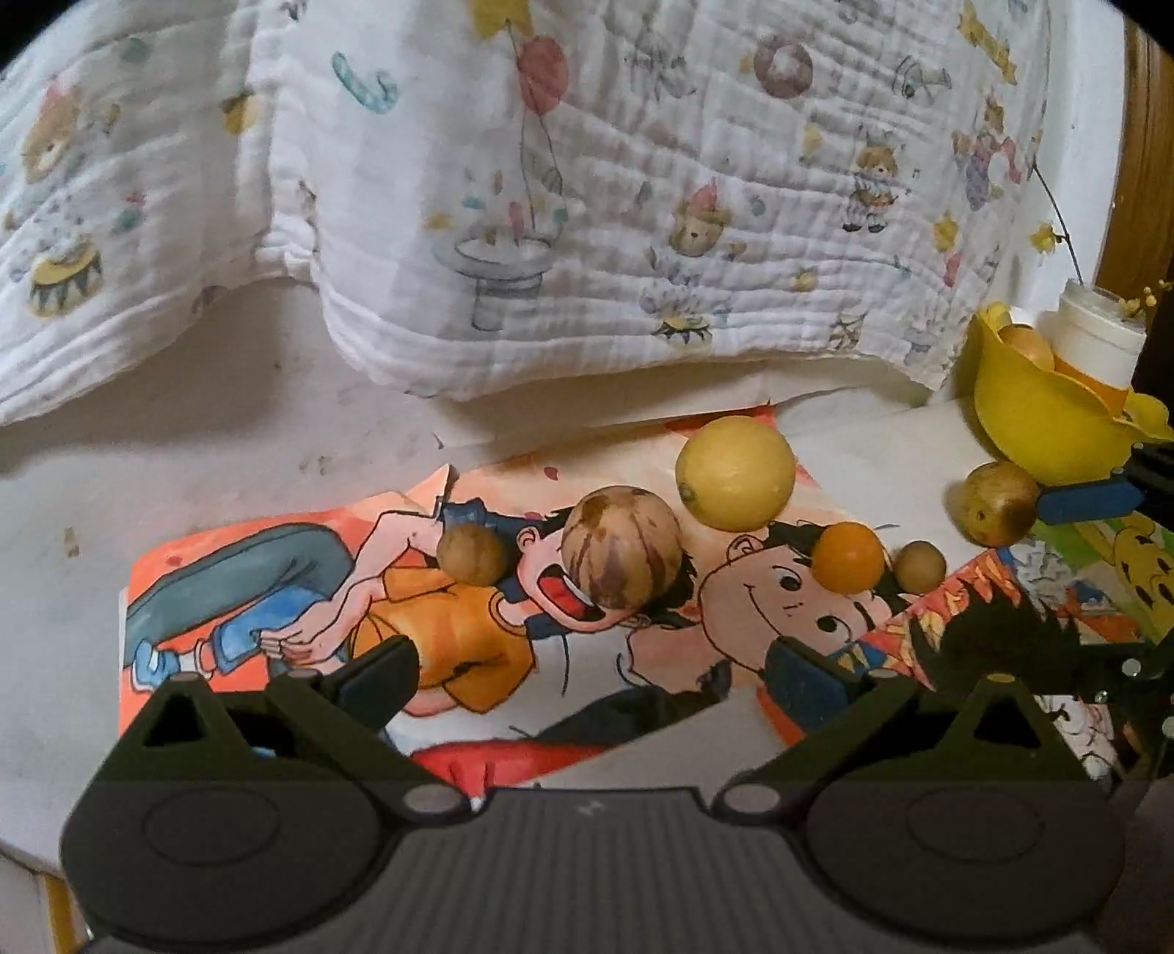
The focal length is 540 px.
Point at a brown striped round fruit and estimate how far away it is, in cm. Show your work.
Position in the image: (621, 551)
Edges: (578, 502), (666, 590)
Apparent size = √((666 - 578)² + (590 - 502)²) = 124 px
Real size ≈ 4.9 cm
Depth = focal length × real size / apparent size = 540 × 4.9 / 124 = 21.3 cm
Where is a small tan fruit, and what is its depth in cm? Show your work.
Position in the image: (475, 555)
Edges: (436, 554), (508, 554)
Apparent size = 508 - 436 = 72 px
Real size ≈ 3.0 cm
Depth = focal length × real size / apparent size = 540 × 3.0 / 72 = 22.5 cm
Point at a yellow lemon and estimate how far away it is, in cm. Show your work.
Position in the image: (735, 468)
Edges: (695, 434), (776, 514)
Apparent size = √((776 - 695)² + (514 - 434)²) = 114 px
Real size ≈ 5.5 cm
Depth = focal length × real size / apparent size = 540 × 5.5 / 114 = 26.1 cm
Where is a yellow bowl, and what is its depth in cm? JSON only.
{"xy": [1049, 425], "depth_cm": 28.7}
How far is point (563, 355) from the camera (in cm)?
17.9
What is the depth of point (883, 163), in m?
0.22
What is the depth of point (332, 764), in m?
0.07
